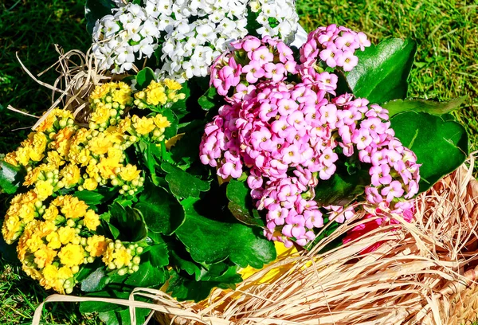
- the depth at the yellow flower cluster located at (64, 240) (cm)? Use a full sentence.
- The photo places the yellow flower cluster located at (64, 240) at a depth of 57.0cm.
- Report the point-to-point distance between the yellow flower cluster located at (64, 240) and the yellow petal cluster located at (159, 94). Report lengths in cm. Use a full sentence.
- The direct distance between the yellow flower cluster located at (64, 240) and the yellow petal cluster located at (159, 94) works out to 12.0cm.
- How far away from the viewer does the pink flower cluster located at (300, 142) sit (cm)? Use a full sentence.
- The camera sees the pink flower cluster located at (300, 142) at a depth of 57.2cm.
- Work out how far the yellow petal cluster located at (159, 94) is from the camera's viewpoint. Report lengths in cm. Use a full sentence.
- The yellow petal cluster located at (159, 94) has a depth from the camera of 59.9cm.
